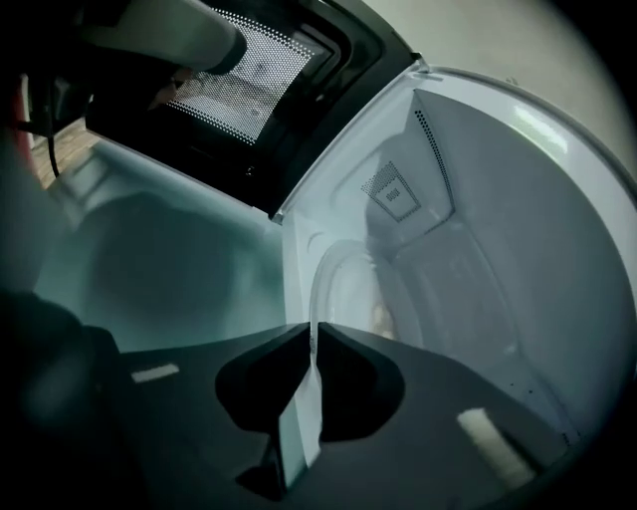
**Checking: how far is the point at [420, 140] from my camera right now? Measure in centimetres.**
I'd say 11.4 centimetres.

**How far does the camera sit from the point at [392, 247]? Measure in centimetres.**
The camera is 29.6 centimetres from the point at [392, 247].

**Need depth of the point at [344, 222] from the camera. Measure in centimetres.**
Approximately 21.7 centimetres.

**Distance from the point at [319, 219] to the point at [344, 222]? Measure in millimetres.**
About 42 millimetres apart.

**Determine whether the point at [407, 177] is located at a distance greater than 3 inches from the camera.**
yes

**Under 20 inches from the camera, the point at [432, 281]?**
yes

